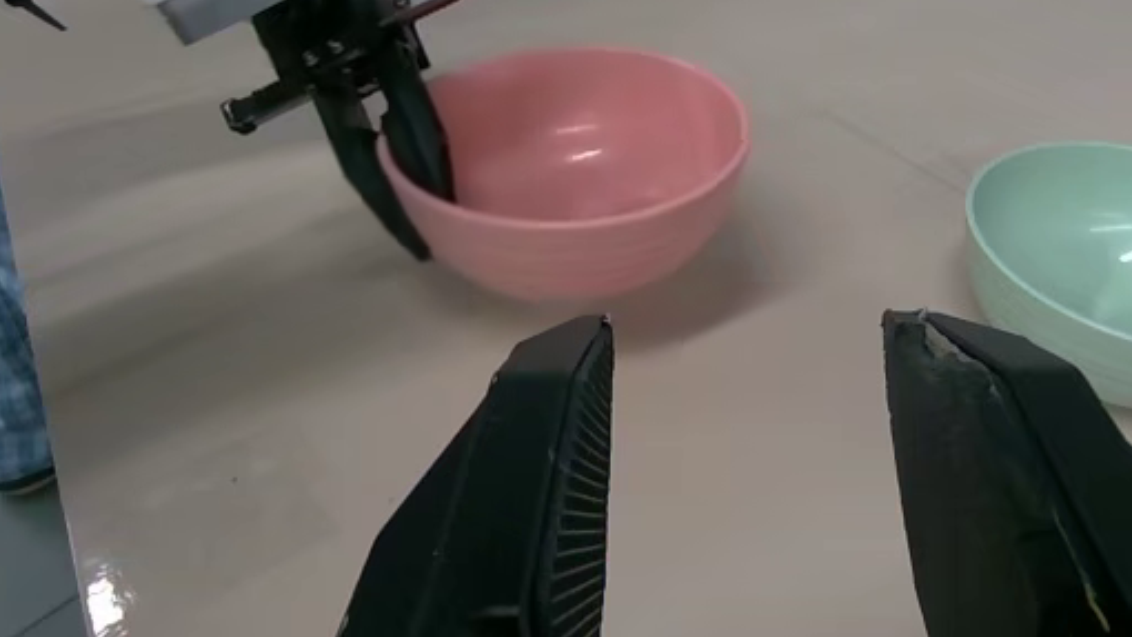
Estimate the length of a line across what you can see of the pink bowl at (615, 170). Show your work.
Actual size: about 12.3 cm
Edges: (393, 183), (743, 164)
Size in the image = sqrt((743 - 393)^2 + (183 - 164)^2) = 351 px
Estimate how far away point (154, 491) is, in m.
0.277
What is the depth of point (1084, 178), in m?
0.368
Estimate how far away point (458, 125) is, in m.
0.351
